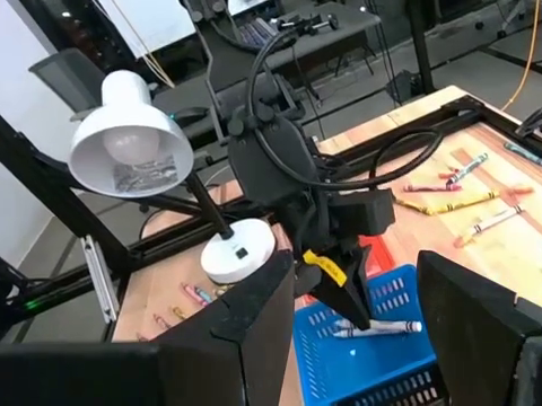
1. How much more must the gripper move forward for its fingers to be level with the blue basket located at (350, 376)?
20.9 cm.
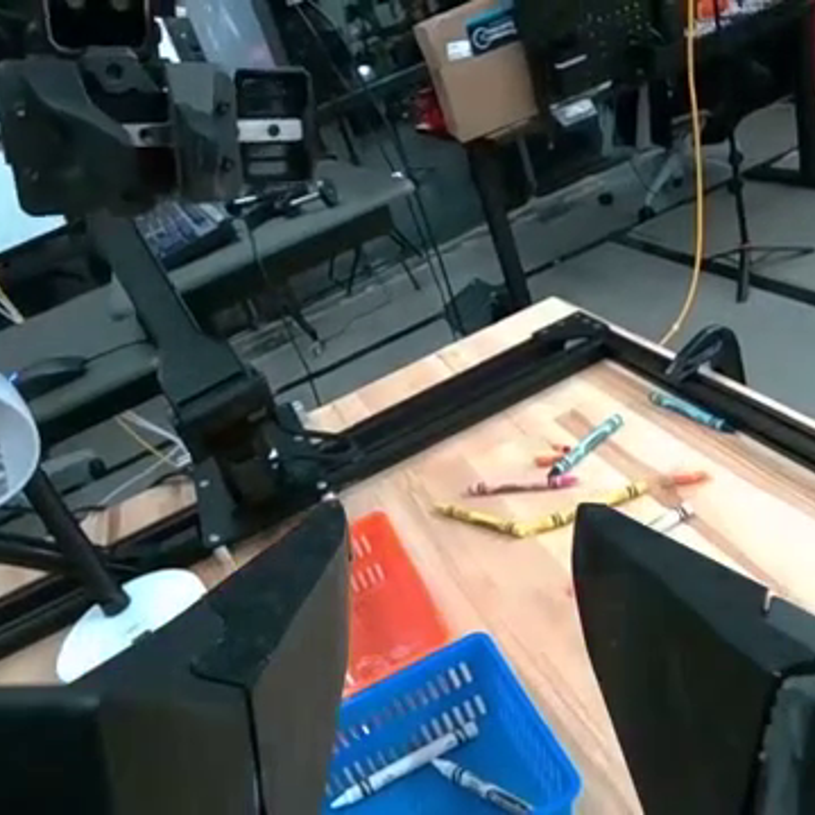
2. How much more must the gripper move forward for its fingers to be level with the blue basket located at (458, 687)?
24.1 cm.
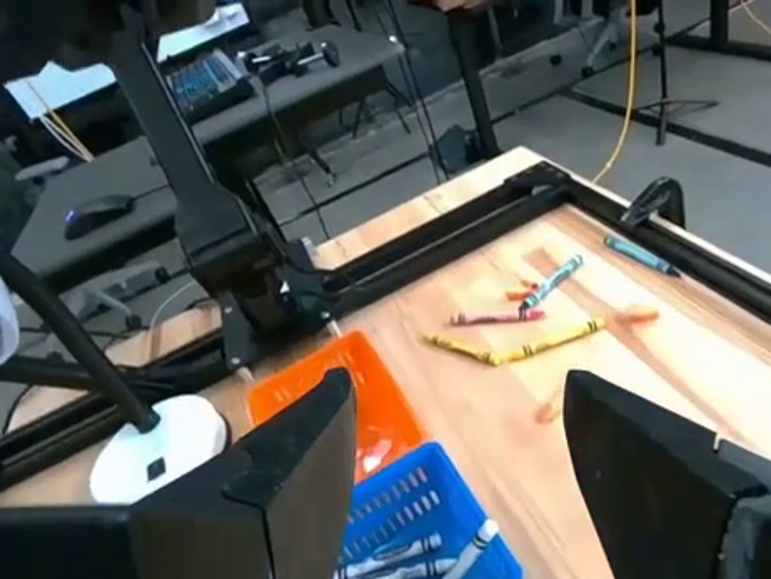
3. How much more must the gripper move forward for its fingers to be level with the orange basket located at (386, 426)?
29.3 cm.
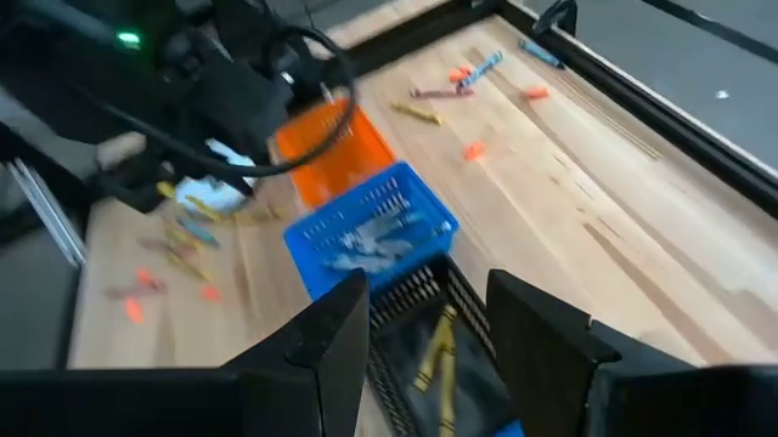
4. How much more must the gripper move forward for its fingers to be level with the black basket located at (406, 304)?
23.4 cm.
